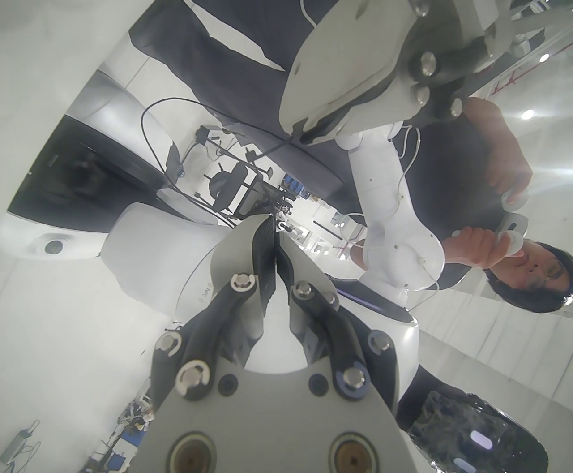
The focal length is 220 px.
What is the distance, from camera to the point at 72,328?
140.3cm

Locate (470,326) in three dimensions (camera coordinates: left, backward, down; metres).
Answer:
(-4.032, -4.245, 1.888)

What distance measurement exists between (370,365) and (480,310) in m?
6.00

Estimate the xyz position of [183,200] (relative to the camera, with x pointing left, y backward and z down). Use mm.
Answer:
(212, -473, -79)

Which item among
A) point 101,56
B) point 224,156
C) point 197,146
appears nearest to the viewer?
point 101,56

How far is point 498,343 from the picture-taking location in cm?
400.5

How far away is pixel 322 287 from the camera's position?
90 mm

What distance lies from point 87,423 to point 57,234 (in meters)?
3.46

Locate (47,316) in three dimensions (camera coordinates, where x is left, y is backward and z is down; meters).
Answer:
(1.353, -1.153, 0.472)

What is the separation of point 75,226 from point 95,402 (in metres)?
3.05

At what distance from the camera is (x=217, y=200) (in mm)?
1856

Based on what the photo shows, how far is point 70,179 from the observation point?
627mm

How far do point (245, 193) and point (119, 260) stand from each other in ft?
5.96

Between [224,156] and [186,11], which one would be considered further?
[224,156]

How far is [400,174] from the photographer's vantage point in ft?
1.34

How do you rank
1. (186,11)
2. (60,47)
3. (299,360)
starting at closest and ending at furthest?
(60,47) → (299,360) → (186,11)

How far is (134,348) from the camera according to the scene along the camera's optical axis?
8.509 ft

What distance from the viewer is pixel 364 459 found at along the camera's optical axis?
0.147 feet

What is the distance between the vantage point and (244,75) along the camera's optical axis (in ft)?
1.87

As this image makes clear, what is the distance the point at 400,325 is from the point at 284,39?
2.192 feet

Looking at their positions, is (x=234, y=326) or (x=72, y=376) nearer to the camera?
(x=234, y=326)

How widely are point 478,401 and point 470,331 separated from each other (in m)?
5.62

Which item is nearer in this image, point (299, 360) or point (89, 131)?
point (299, 360)
